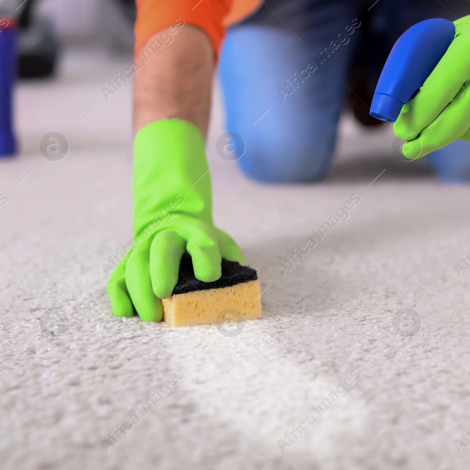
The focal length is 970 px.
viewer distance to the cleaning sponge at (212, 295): 87.2 cm
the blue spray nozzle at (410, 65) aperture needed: 3.5 cm
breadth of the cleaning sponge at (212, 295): 6.5 cm
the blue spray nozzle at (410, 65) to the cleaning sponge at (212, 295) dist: 27.3 cm
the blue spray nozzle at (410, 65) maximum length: 9.5 cm
